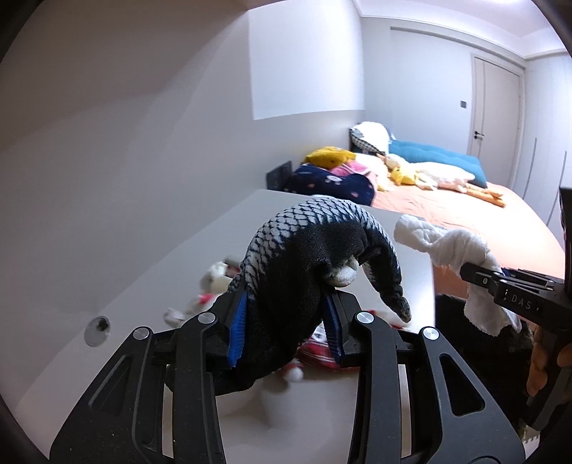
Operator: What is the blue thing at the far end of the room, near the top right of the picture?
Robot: A blue pillow or cushion
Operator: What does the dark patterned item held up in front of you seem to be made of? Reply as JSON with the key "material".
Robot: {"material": "fabric"}
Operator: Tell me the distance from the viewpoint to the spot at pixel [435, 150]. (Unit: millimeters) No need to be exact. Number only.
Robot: 1707
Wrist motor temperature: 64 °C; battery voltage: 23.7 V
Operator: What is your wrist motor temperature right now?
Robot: My wrist motor temperature is 64 °C.
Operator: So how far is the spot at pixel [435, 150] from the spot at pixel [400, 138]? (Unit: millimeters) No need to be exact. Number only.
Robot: 935
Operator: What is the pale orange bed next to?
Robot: The pale orange bed is next to the grey-white table.
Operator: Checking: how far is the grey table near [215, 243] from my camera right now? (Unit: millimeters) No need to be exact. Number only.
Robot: 449
